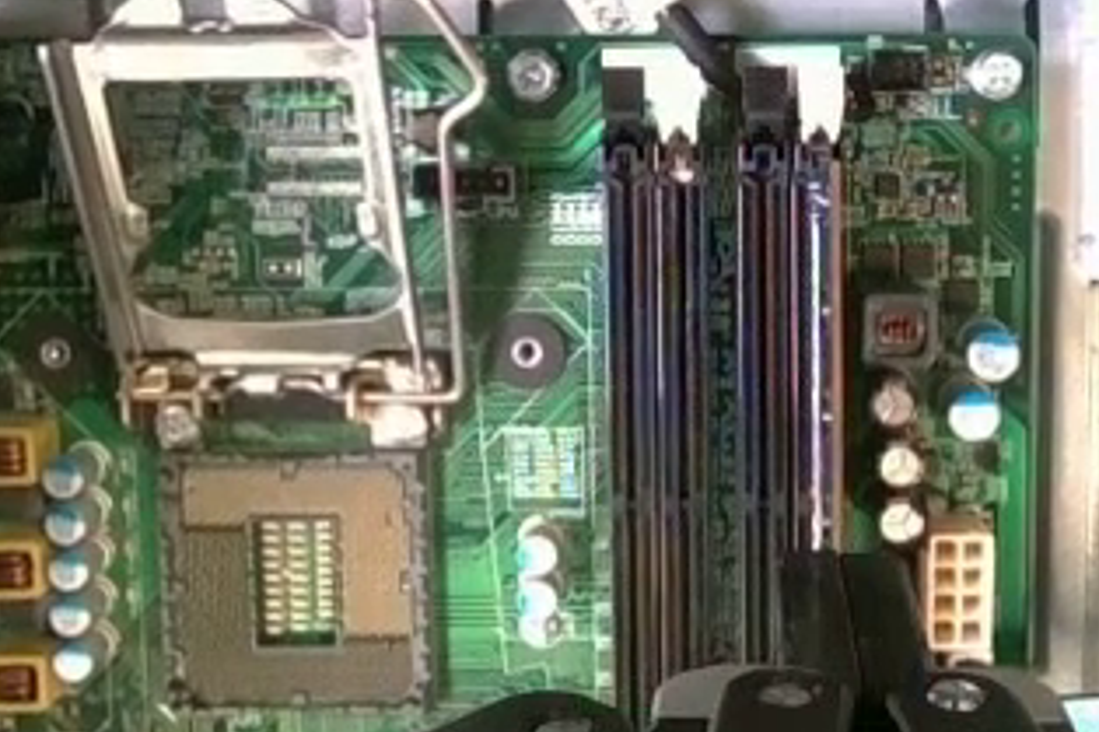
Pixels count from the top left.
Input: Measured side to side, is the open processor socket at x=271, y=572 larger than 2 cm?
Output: yes
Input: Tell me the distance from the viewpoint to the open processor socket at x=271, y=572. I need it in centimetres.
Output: The camera is 22.1 cm from the open processor socket at x=271, y=572.
